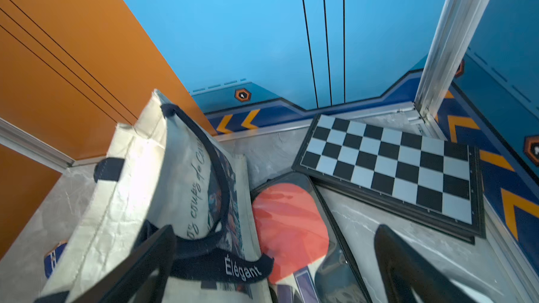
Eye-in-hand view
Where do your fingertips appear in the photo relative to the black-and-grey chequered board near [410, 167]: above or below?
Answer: Below
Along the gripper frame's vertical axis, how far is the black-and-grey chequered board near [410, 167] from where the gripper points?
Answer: Down 156 mm
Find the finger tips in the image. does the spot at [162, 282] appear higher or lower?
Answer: Lower
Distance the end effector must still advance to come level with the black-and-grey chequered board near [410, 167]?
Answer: Around 248 mm
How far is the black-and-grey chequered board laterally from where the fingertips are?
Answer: Right 259 mm
